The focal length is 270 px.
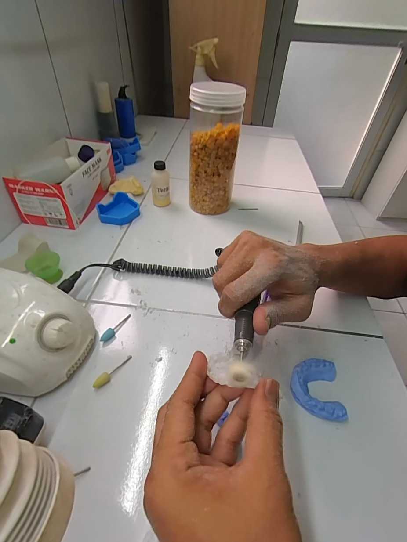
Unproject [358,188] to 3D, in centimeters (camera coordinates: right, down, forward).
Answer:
(136.5, -72.6, 237.8)

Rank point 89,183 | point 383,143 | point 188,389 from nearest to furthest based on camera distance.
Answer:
point 188,389
point 89,183
point 383,143

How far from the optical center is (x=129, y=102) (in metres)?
0.776

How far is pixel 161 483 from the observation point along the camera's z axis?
0.489ft

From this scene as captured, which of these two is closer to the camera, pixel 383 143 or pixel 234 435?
pixel 234 435

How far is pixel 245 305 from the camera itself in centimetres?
24.6

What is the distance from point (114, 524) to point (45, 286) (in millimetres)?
225

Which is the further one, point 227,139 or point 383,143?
point 383,143

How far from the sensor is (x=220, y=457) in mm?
194

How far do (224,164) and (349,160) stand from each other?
7.415 feet

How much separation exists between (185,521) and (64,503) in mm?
61

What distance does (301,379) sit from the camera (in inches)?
11.50

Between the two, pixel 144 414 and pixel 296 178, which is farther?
pixel 296 178

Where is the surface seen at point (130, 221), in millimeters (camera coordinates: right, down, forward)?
(-137, -94, 506)

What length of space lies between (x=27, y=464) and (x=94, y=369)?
0.178 metres

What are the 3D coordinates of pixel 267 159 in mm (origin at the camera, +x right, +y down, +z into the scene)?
(216, -380, 917)

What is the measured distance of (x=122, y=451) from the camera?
25.0 cm

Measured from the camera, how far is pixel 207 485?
0.151 metres

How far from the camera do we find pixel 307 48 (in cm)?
168.8

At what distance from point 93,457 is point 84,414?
0.131ft

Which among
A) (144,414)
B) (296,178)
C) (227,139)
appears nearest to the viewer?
(144,414)

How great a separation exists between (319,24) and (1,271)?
2338 millimetres

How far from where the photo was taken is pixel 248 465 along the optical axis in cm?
15.8
